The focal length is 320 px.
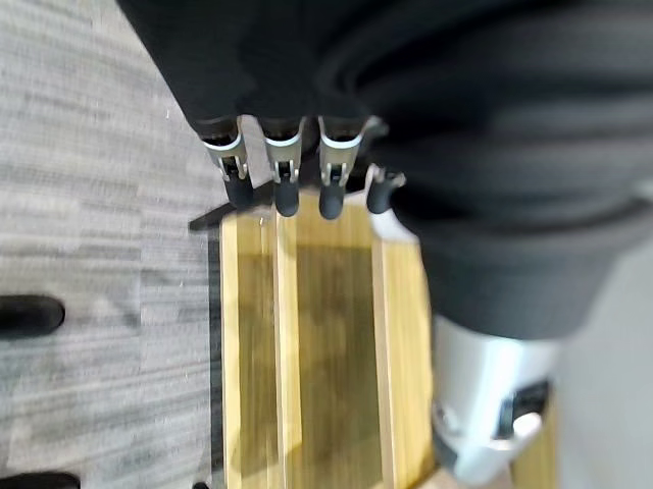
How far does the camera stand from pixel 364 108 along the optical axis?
0.07 metres

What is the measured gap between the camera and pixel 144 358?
0.58 metres

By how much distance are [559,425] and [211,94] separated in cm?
51.3

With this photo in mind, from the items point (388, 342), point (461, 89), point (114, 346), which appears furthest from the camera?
point (114, 346)

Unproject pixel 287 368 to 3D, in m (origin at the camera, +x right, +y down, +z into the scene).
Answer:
(-0.068, 0.152, 0.465)

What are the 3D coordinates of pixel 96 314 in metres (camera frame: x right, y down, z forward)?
(-0.400, 0.084, 0.538)

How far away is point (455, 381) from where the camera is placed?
0.06 metres

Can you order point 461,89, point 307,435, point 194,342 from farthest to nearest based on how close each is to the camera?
1. point 194,342
2. point 307,435
3. point 461,89

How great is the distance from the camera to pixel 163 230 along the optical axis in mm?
615

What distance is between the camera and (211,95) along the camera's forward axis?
0.250 feet

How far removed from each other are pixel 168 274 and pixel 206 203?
167mm

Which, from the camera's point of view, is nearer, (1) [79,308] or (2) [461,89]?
(2) [461,89]

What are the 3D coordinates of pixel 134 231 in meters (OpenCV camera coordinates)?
(-0.363, -0.060, 0.581)

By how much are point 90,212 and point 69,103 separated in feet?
0.61

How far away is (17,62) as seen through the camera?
0.48 metres

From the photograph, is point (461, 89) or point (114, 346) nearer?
point (461, 89)

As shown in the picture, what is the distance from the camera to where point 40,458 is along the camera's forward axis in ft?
1.56

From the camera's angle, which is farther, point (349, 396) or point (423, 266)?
point (349, 396)

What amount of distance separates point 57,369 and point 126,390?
10.8cm

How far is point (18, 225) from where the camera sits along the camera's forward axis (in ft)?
1.57

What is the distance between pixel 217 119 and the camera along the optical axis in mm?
93

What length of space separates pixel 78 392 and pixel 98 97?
0.51 meters

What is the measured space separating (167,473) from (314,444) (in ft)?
1.08
